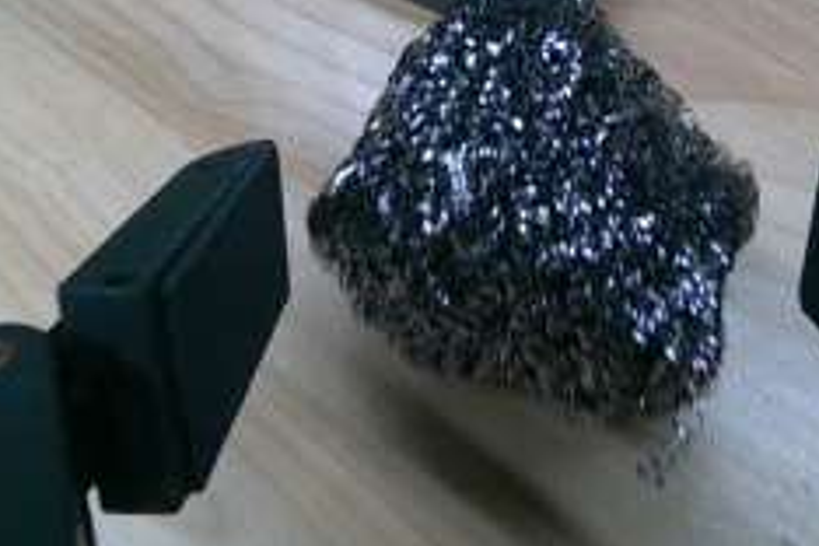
<question>What width must the gripper clear to close on the scourer at (530, 215) in m? Return JSON.</question>
<answer>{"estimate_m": 0.057}</answer>
<question>If I'm looking through this camera, how far away is the scourer at (530, 215) in m? Return JSON.</question>
<answer>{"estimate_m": 0.091}</answer>
